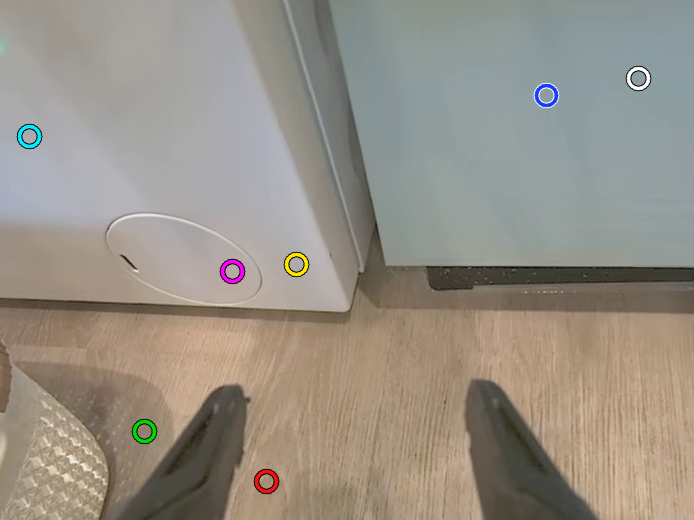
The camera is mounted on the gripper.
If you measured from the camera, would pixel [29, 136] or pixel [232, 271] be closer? Pixel [29, 136].
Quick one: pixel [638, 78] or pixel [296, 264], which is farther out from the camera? Pixel [296, 264].
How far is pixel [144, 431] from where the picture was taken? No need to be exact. 42 centimetres.
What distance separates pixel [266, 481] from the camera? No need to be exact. 38 centimetres.
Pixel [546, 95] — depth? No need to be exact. 24 centimetres.
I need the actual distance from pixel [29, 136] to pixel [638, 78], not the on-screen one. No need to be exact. 31 centimetres.
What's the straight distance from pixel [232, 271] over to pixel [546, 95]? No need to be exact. 24 centimetres.
